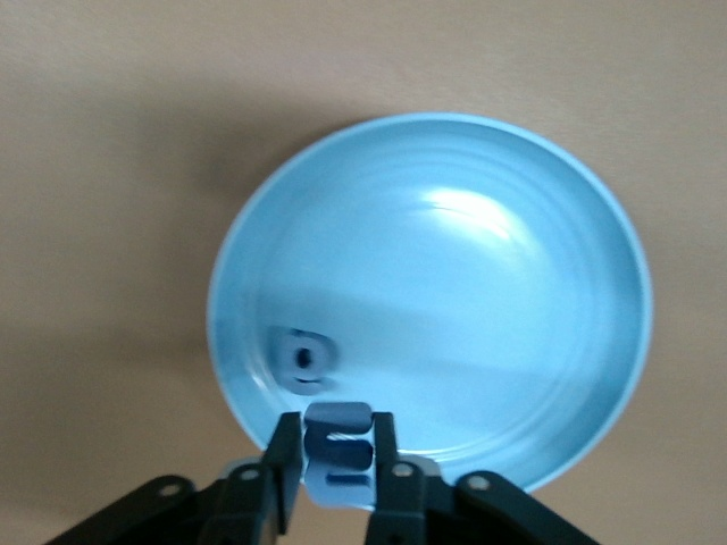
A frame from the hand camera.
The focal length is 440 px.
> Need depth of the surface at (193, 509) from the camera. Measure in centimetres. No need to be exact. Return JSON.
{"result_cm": 11}
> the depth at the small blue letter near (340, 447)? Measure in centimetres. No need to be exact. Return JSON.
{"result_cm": 14}
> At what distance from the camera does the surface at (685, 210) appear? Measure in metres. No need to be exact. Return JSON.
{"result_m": 0.20}
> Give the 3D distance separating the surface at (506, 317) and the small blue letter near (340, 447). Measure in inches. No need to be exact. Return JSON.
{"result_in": 4}
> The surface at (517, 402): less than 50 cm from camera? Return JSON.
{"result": true}
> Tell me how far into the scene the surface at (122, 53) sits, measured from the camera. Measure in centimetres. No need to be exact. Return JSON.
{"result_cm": 19}
